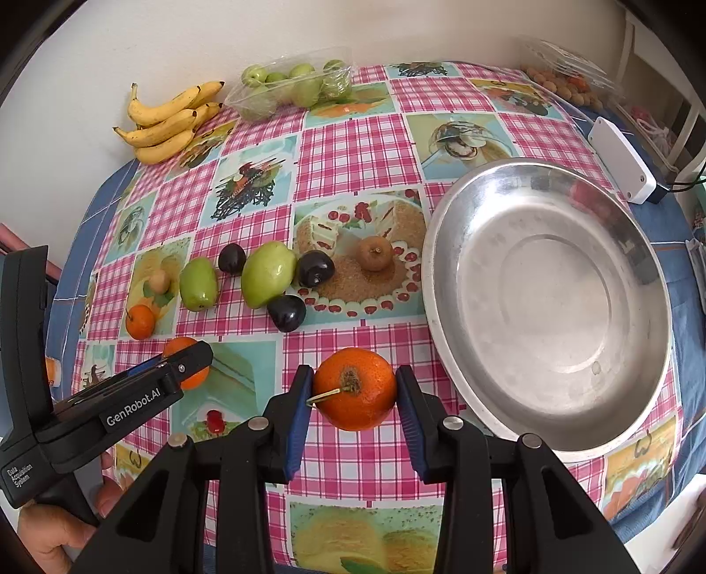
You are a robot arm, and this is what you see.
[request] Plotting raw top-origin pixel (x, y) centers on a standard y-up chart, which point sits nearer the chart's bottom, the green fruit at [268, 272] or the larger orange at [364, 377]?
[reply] The green fruit.
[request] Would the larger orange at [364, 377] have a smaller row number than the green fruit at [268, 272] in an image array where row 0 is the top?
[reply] No.
